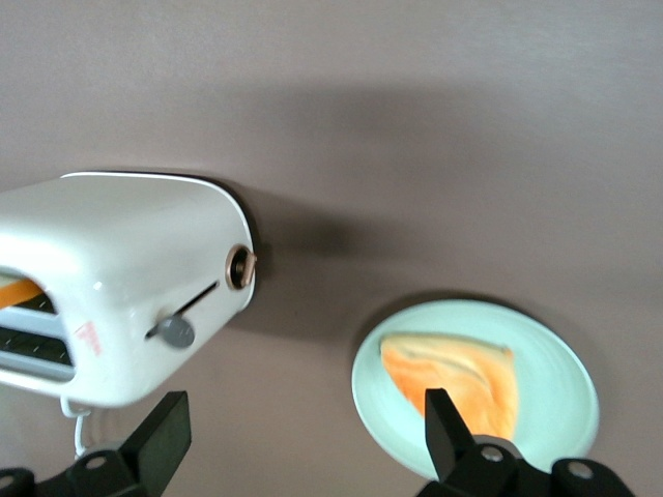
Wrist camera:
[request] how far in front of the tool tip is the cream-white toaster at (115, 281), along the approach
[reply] 8.0 cm
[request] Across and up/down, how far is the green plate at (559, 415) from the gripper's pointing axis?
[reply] 19.8 cm to the right, then 10.9 cm down
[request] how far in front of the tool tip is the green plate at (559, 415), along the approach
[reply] 16.7 cm
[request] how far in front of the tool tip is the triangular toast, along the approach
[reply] 15.4 cm
